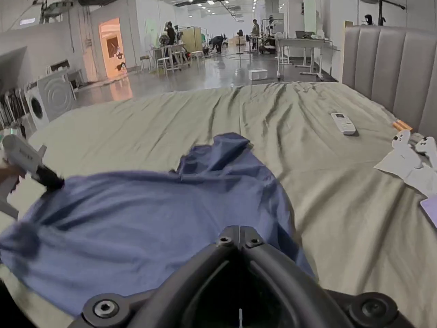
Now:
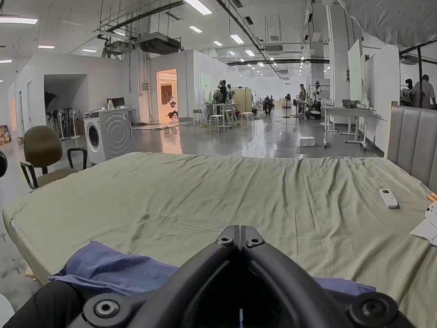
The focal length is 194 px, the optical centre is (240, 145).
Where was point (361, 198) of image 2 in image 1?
[309, 124]
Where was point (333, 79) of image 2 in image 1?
[287, 13]
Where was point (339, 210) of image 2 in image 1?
[278, 138]
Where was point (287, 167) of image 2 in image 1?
[222, 96]
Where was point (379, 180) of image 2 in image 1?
[332, 104]
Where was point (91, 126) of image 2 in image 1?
[33, 98]
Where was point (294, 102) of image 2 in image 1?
[247, 37]
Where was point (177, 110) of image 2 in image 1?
[124, 61]
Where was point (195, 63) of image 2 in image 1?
[139, 8]
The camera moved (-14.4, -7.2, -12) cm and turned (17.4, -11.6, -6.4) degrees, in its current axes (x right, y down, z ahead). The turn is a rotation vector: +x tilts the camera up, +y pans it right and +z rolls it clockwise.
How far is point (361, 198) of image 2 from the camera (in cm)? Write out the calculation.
Same point in image 1: (309, 124)
Lens distortion: too large to triangulate
Estimated depth ≈ 64.1 cm
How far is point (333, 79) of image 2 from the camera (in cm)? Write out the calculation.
Same point in image 1: (287, 13)
Lens distortion: too large to triangulate
Estimated depth ≈ 548.1 cm
